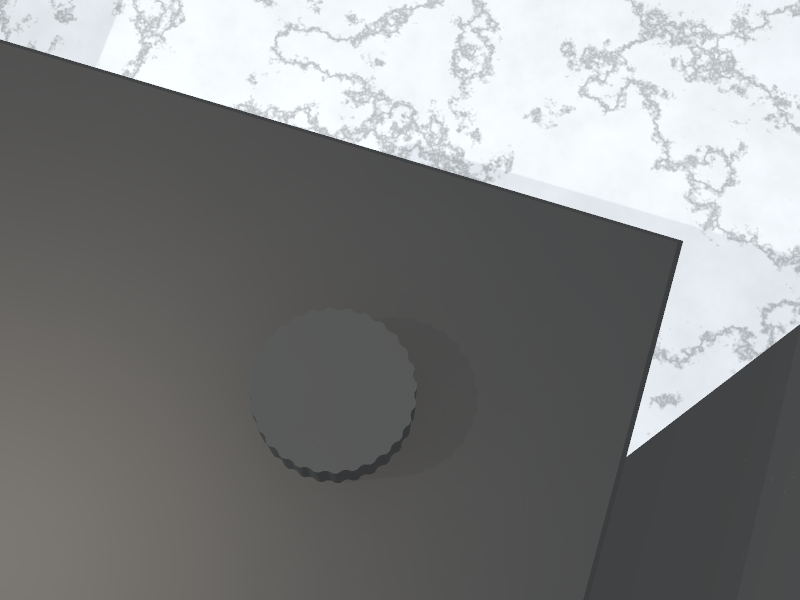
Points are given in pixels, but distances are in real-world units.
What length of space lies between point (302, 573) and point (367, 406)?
6.1cm

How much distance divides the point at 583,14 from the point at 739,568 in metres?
0.913

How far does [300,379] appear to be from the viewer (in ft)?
1.368

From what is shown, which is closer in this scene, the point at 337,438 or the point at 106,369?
the point at 337,438

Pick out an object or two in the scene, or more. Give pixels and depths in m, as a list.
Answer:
- cap [333,394]: 0.416 m

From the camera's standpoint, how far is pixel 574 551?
428mm

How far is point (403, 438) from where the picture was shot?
0.434 m

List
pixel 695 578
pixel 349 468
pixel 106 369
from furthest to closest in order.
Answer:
1. pixel 695 578
2. pixel 106 369
3. pixel 349 468

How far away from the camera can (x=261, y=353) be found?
0.419 meters

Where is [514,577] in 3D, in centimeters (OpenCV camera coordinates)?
(3.8, 9.2, 42.6)

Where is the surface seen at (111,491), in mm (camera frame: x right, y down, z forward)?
(-96, 64, 431)

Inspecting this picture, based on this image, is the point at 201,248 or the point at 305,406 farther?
the point at 201,248

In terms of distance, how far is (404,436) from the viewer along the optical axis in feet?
1.417

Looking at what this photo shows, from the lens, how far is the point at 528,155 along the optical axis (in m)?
1.291

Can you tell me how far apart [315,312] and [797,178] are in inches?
38.30

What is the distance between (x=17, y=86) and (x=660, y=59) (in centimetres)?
95.9

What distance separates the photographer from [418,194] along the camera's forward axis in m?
0.460

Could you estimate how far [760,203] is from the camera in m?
1.281
